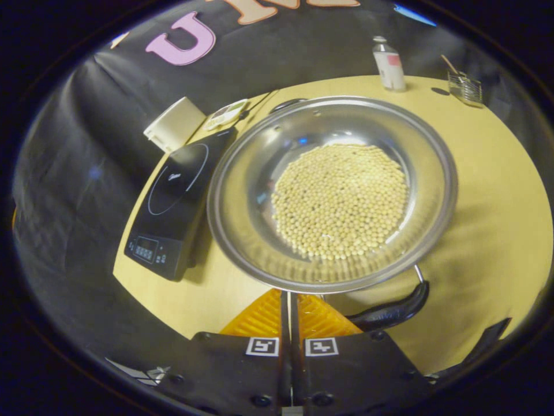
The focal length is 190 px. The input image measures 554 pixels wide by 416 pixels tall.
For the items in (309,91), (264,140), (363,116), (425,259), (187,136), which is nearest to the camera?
(425,259)

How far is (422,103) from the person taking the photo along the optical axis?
25.2 centimetres

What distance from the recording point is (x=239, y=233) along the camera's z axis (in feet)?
0.707

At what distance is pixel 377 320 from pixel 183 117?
0.791m

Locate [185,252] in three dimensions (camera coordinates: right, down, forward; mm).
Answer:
(-137, 74, 245)

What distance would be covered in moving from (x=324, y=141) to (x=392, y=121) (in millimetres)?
116

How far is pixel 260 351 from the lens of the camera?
53mm

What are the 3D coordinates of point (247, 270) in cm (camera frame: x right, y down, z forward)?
(-2.8, 6.6, 16.4)

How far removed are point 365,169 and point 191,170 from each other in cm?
30.9

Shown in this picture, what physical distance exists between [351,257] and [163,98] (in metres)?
0.858

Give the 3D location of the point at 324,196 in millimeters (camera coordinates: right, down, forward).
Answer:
(61, -17, 234)

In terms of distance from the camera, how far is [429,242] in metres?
0.106

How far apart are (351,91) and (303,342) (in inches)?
21.82

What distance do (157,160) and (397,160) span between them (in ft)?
3.033

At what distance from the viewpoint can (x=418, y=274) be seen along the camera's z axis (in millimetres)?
143

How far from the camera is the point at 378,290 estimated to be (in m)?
0.158

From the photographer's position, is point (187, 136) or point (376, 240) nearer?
point (376, 240)

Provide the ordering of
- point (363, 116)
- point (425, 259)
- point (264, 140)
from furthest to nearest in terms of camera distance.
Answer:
1. point (264, 140)
2. point (363, 116)
3. point (425, 259)

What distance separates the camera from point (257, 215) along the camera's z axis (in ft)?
0.815

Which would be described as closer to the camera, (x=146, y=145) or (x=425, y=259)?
(x=425, y=259)

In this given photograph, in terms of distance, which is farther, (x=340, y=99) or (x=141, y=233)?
(x=141, y=233)

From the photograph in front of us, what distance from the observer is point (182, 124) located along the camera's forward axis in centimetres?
54.9

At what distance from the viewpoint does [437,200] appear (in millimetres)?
126
